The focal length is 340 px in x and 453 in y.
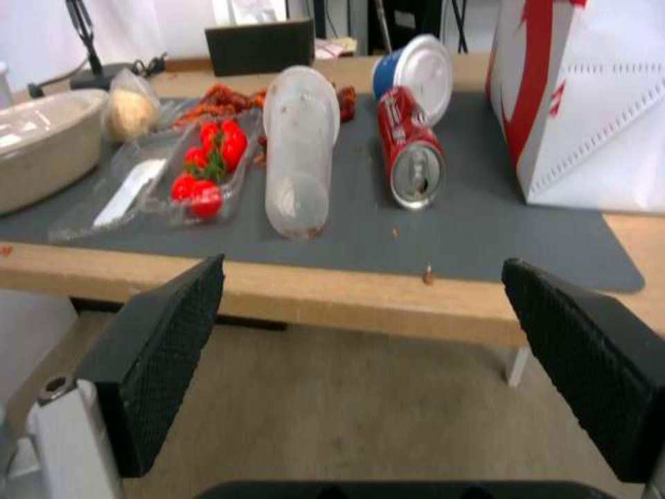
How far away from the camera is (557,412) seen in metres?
1.022

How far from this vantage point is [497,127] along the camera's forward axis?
0.466 metres

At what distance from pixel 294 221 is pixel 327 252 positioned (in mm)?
37

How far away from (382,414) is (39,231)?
3.054 ft

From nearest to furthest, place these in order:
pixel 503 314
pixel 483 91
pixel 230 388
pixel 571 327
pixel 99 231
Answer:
pixel 571 327, pixel 503 314, pixel 99 231, pixel 483 91, pixel 230 388

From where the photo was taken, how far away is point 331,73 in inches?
28.86

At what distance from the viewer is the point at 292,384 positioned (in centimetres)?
115.0

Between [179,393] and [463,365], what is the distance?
1.194 meters

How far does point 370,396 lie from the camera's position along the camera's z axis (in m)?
1.103

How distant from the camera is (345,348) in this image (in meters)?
1.226

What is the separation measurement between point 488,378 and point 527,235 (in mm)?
938

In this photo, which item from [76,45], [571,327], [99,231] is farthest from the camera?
[76,45]

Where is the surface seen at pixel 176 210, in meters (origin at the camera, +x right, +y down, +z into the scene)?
(-0.159, -0.030, 0.342)

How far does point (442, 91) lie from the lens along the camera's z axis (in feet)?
1.504

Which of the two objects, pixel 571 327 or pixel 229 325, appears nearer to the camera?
pixel 571 327

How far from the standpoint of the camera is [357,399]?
3.593ft

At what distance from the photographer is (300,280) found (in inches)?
11.22

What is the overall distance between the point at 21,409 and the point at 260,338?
2.727ft

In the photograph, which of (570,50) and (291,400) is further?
(291,400)

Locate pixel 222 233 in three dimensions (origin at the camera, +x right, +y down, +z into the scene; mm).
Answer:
(-112, -12, 340)

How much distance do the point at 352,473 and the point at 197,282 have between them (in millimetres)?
974

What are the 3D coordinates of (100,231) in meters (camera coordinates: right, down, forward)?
(-0.239, -0.014, 0.344)

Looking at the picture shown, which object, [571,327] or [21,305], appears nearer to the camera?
[571,327]
